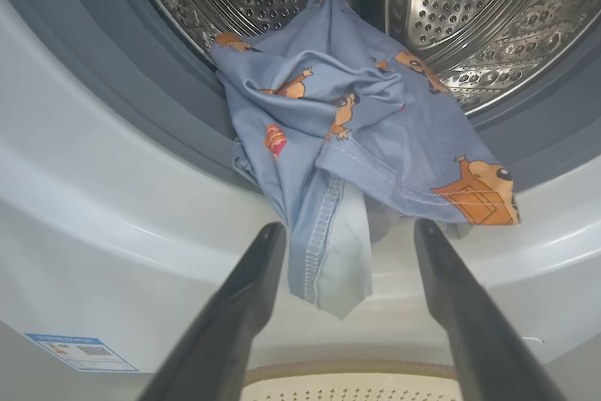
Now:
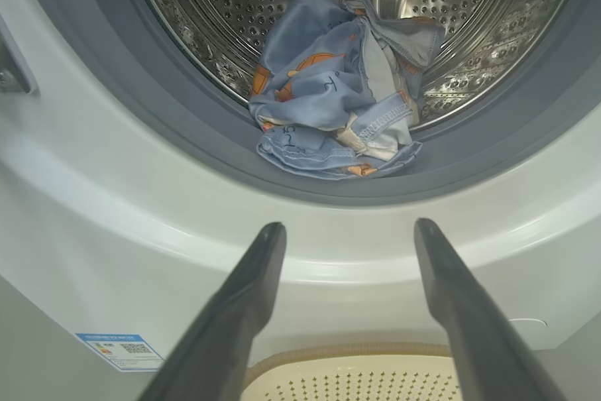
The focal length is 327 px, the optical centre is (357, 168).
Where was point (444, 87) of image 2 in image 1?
[451, 81]
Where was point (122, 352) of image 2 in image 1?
[79, 354]
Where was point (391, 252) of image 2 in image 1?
[393, 266]
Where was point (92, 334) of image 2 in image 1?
[44, 335]
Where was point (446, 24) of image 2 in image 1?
[460, 11]
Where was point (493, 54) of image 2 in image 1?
[508, 49]
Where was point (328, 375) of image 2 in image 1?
[310, 390]
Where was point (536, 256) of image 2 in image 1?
[551, 279]
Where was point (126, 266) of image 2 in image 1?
[81, 270]
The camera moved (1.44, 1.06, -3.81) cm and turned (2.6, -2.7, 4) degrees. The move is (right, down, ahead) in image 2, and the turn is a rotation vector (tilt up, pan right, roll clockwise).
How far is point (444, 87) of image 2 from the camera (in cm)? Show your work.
Same point in image 1: (451, 81)
Lens distortion: small
With the camera's turn undone = (451, 81) rotated by (-2.6, 2.7, -4) degrees = (461, 89)
Disparity in x = 461 − 444 = 17 px
Pixels from centre = 461 − 357 = 104 px
Depth = (focal length × move right − pixels from centre × move ahead) ÷ disparity = (327 × 1.44 − 104 × (-3.81)) ÷ 17 = (470.88 − (-396.24)) ÷ 17 = 867.12 ÷ 17 = 51.0 cm
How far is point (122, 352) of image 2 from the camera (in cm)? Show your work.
Same point in image 1: (79, 354)
Lens distortion: too large to triangulate
Depth ≈ 33.2 cm
